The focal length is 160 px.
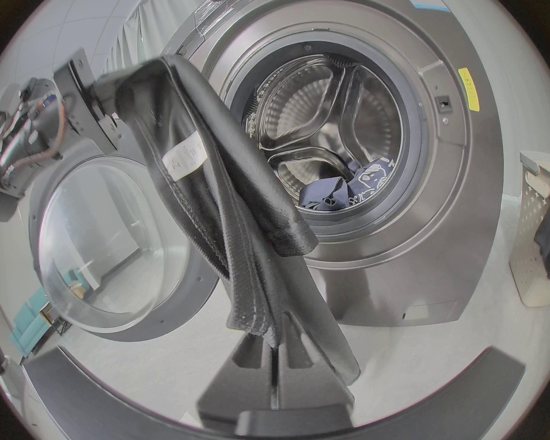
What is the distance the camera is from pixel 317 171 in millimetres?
535

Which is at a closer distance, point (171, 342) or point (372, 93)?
point (372, 93)

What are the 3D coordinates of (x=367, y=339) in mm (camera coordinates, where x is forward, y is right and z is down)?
(308, 241, 307)

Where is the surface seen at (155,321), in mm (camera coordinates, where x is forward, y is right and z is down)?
(225, -234, 199)

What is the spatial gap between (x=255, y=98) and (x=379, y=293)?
46.3cm

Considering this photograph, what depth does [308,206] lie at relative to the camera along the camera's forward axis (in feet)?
1.26

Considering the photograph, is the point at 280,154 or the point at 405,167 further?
the point at 280,154

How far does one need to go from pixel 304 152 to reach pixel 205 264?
1.443 feet

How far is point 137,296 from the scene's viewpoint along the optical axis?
8.79 inches

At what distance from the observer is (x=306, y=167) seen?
54.2 centimetres

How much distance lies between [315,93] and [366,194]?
0.34 meters

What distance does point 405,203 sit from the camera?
0.18m

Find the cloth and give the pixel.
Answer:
(235, 204)

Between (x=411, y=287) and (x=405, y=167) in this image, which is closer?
(x=405, y=167)

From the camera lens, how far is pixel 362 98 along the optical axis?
13.81 inches

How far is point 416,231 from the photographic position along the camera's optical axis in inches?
7.50

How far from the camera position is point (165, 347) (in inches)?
18.23

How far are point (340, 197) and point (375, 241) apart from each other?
0.16 meters
